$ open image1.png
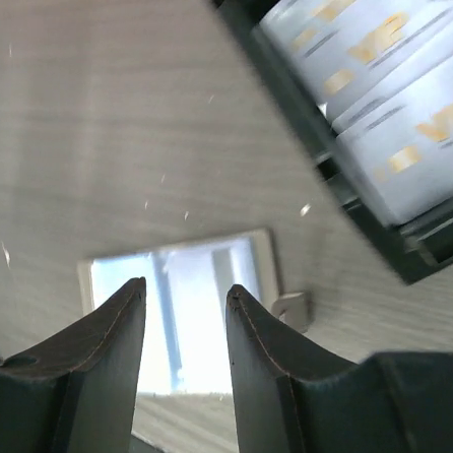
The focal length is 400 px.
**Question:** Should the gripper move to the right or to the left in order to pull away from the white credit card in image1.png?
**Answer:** Left.

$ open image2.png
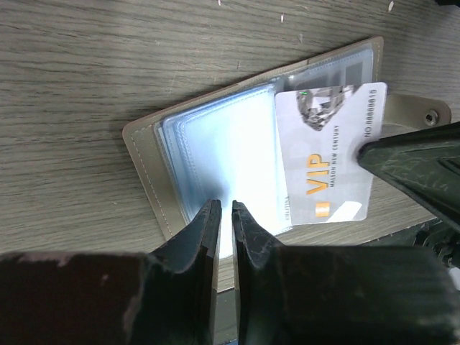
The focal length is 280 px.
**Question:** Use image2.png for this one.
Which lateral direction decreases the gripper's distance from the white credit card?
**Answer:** Right.

